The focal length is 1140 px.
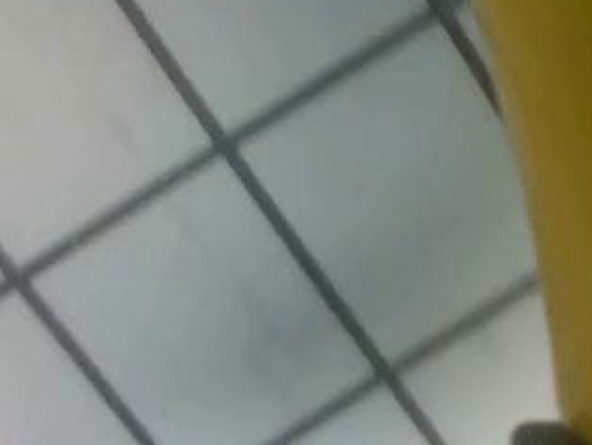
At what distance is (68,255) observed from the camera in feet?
0.597

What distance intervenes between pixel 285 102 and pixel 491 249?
4.1cm

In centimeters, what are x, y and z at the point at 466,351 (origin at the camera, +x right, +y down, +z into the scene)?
(2.8, 2.1, 18.7)

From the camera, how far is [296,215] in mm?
182

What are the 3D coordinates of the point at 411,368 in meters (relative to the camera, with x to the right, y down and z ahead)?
(0.019, 0.024, 0.187)

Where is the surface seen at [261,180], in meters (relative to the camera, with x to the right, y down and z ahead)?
(-0.006, -0.007, 0.182)

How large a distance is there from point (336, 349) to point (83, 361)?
41 mm

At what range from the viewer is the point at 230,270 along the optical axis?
183mm

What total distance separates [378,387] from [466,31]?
5.9 cm

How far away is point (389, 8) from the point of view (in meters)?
0.178

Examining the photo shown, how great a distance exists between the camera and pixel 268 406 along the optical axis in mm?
187

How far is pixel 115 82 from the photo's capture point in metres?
0.178

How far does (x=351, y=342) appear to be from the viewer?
186mm

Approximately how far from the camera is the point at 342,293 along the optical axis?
185mm

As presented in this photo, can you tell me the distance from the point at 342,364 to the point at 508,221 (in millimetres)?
36

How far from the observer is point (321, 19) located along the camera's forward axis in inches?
6.98

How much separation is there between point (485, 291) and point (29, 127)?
0.251ft
